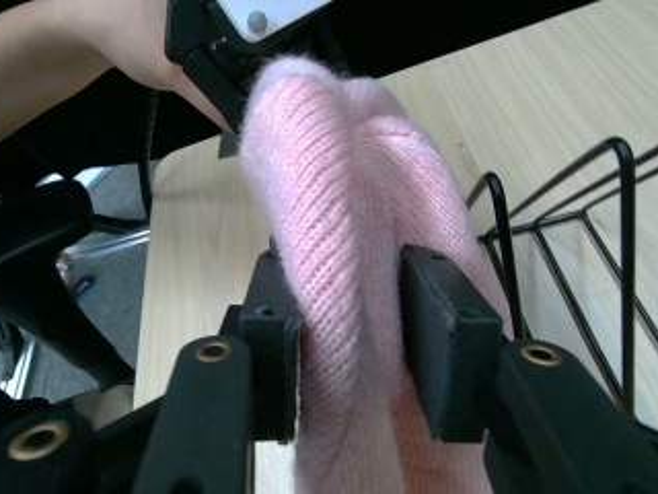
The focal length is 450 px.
- Estimate the distance from the camera to the hat at (344,237). A rough figure will do.
- 8 cm
- Estimate the distance from the camera to the point at (523,91). A rough figure will do.
- 38 cm
- Estimate the distance from the camera to the point at (112,318). A rough figure will do.
- 118 cm
